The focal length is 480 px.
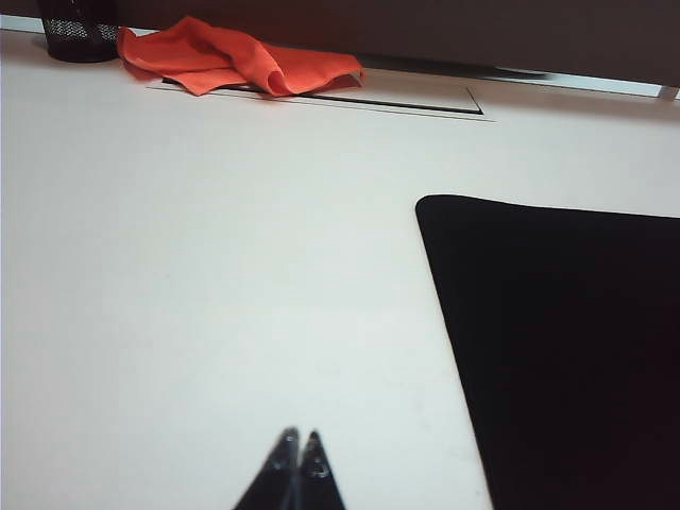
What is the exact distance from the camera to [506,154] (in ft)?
1.658

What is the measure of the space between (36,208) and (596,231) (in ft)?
1.407

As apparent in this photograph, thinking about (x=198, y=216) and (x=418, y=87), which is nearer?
(x=198, y=216)

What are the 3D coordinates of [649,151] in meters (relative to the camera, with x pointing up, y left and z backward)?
(0.120, -0.344, -0.556)

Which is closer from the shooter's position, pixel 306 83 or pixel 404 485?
pixel 404 485

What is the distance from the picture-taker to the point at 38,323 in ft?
0.869

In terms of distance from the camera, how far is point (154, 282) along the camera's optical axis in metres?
0.300

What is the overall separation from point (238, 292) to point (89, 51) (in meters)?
0.463

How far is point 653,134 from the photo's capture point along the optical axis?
59.9 centimetres

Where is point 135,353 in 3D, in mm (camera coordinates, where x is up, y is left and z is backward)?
(-51, 113, -256)

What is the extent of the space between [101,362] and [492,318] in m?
0.224

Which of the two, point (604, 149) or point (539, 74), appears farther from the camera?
point (539, 74)

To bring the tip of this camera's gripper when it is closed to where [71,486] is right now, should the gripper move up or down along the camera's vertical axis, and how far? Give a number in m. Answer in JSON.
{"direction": "down", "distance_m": 0.057}

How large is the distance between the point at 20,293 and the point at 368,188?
26.2cm

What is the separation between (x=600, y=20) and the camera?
2.125ft

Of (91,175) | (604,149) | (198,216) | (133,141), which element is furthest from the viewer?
(604,149)

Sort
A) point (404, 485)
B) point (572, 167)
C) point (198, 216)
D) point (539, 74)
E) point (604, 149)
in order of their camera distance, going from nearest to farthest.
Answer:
point (404, 485) → point (198, 216) → point (572, 167) → point (604, 149) → point (539, 74)

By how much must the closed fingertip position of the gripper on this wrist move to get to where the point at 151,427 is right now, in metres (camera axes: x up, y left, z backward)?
(-0.041, 0.082, -0.129)

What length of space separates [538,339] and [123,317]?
24.3cm

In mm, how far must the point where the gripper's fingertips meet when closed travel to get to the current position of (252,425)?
146

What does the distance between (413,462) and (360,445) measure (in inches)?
1.01

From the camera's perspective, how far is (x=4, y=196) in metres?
0.353

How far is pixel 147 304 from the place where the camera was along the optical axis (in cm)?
28.4

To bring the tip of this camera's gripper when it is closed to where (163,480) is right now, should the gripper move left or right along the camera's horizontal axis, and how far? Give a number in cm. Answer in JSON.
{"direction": "left", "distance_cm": 7.0}

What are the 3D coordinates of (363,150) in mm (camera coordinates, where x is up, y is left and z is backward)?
(105, -15, -478)

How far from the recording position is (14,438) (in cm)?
21.3

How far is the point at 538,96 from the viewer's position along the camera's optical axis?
26.41 inches
